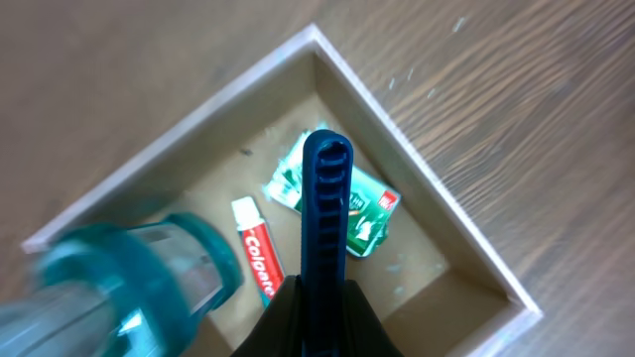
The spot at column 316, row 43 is 10 cm above the table.
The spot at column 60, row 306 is 16 cm above the table.
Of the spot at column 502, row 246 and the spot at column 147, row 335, the spot at column 147, row 335 is higher.
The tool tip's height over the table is 17 cm.
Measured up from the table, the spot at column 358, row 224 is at 3 cm.
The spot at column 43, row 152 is 0 cm above the table.
